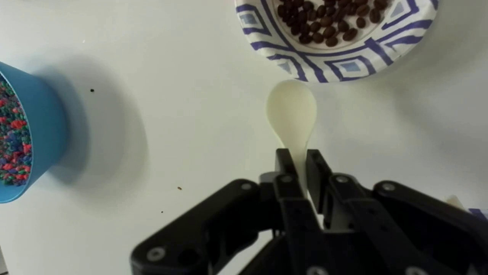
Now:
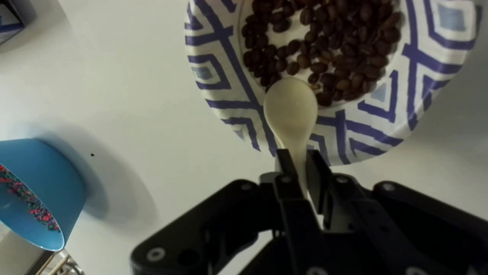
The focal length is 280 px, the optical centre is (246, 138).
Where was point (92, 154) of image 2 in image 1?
[92, 90]
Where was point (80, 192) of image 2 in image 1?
[62, 137]
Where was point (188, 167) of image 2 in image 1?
[201, 94]
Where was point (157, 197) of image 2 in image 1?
[153, 140]
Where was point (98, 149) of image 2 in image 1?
[102, 82]
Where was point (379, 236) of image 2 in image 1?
on the gripper
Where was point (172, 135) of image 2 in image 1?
[192, 56]
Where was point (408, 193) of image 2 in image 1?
on the gripper
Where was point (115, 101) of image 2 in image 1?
[142, 21]
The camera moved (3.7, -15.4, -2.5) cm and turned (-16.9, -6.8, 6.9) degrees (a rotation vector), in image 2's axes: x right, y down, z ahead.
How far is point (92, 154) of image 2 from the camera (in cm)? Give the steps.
In image 1: (92, 90)
Lens distortion: small
Corrected for the turn = (92, 90) rotated by (16.9, 6.8, -6.9) degrees = (112, 22)
Parallax in y = 22 - 154 = -132 px
Pixels from centre = 22 - 138 = -116 px
Depth = (focal length * move down - pixels from centre * move ahead) / parallax = (280 * (-15.4) - (-116) * (-2.5)) / (-132) = (-4312 - 290) / (-132) = -4602 / (-132) = 34.9 cm
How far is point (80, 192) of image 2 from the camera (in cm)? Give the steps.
In image 1: (62, 137)
Lens distortion: small
Corrected for the turn = (62, 137) rotated by (16.9, 6.8, -6.9) degrees = (98, 75)
Parallax in y = 75 - 192 = -117 px
Pixels from centre = 75 - 138 = -63 px
Depth = (focal length * move down - pixels from centre * move ahead) / parallax = (280 * (-15.4) - (-63) * (-2.5)) / (-117) = (-4312 - 157.5) / (-117) = -4469.5 / (-117) = 38.2 cm
